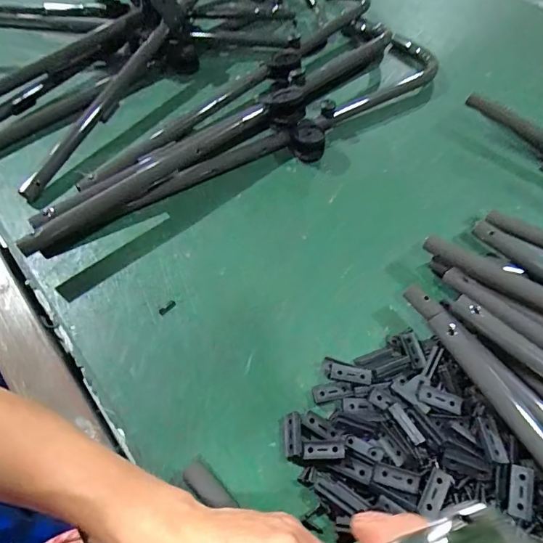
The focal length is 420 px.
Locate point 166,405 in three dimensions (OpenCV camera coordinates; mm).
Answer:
(-91, 116, 364)

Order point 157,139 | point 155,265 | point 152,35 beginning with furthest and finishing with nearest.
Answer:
point 152,35 → point 157,139 → point 155,265

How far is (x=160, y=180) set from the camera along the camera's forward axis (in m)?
0.489

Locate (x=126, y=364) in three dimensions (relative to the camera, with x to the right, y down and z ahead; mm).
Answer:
(-132, 84, 383)

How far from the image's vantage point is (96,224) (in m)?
0.473

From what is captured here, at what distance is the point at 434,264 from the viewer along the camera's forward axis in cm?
43.2

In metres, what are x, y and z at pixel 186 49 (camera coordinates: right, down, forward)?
(-0.135, -0.355, 0.673)

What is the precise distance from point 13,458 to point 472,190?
0.535 metres

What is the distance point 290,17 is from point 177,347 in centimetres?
63.8

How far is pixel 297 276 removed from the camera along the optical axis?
0.448m

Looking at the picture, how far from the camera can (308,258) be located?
0.462 meters

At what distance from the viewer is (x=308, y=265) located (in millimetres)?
458

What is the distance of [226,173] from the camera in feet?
1.724

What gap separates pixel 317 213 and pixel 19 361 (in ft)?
1.110

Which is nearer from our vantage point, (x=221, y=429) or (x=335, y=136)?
(x=221, y=429)

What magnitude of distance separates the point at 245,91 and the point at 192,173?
20.4 centimetres

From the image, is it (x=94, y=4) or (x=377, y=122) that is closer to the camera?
(x=377, y=122)

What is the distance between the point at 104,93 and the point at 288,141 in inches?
11.84

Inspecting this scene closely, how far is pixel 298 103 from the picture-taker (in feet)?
1.703

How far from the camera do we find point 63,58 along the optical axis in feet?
2.012

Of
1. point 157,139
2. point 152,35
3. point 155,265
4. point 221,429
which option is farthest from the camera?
point 152,35

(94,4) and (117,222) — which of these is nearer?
(117,222)
